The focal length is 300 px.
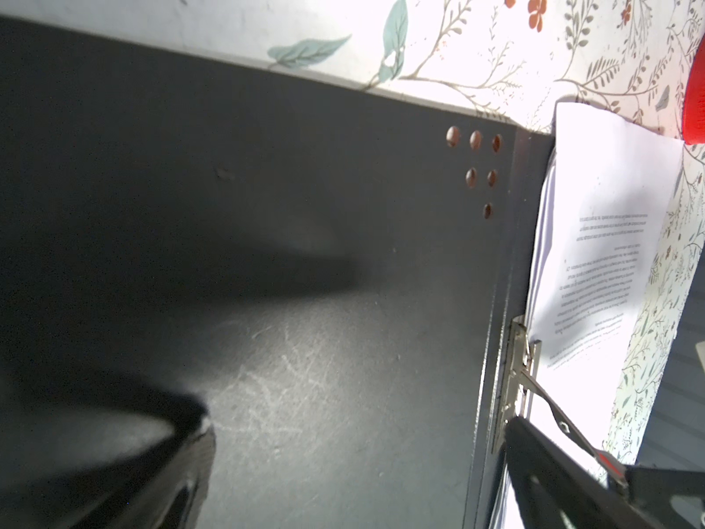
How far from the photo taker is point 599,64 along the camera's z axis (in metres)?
0.186

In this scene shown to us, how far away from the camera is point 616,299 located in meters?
0.282

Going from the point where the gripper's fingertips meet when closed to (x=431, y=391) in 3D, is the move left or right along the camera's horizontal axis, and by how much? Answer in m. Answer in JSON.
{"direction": "right", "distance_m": 0.039}

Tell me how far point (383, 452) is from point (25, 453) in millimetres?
123

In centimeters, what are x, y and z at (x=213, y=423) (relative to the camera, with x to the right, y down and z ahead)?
(-4.4, 4.7, 9.4)

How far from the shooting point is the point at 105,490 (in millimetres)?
82

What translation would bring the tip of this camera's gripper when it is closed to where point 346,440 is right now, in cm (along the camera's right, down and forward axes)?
(-0.4, 1.9, 3.2)

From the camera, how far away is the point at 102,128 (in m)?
0.067

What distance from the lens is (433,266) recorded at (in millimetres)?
134

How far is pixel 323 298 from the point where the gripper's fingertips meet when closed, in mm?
43

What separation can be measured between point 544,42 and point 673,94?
0.227 m

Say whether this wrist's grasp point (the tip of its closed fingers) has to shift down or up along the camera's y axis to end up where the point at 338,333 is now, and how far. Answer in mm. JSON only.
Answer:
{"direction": "up", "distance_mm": 26}

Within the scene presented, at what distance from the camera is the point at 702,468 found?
51.2 cm

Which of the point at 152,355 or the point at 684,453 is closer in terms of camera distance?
the point at 152,355

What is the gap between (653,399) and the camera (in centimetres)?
51.6

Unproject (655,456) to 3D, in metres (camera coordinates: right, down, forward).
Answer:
(0.591, 0.349, 0.562)

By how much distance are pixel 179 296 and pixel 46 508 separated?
0.057 metres

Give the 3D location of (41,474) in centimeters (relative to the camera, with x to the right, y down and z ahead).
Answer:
(-7.5, 4.8, 7.4)

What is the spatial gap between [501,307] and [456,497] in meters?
0.120

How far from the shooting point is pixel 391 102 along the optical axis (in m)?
0.107

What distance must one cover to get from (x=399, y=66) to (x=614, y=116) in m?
0.201

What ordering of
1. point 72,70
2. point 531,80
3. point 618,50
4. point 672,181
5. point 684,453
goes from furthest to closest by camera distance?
point 684,453
point 672,181
point 618,50
point 531,80
point 72,70

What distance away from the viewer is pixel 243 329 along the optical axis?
93 mm

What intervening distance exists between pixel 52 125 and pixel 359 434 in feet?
0.440

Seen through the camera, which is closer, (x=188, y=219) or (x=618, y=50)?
(x=188, y=219)

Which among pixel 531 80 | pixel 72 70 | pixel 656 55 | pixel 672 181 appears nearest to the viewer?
pixel 72 70

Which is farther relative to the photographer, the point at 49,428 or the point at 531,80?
the point at 531,80
